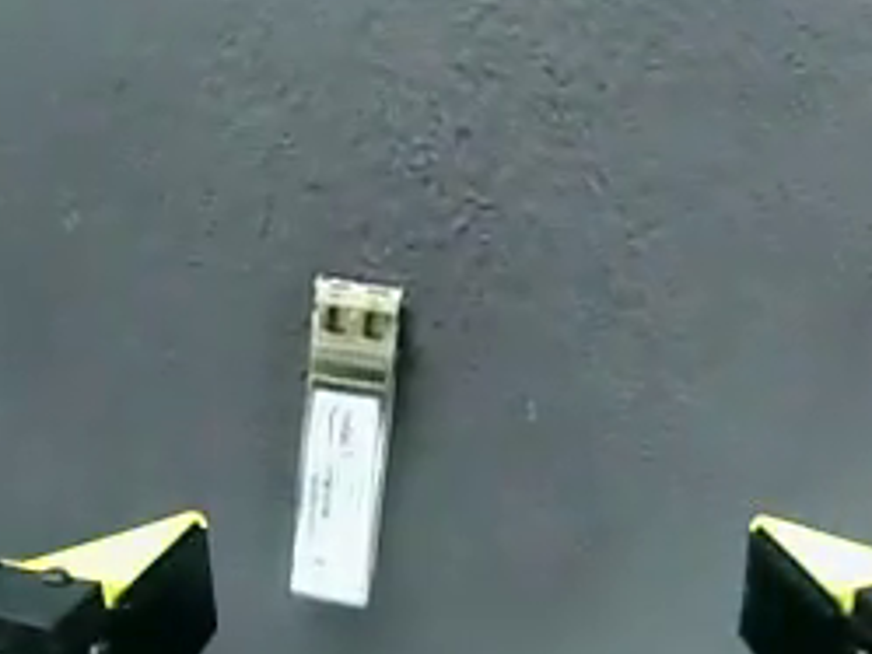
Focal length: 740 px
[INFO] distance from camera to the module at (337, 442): 115mm.
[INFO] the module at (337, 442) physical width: 14mm.
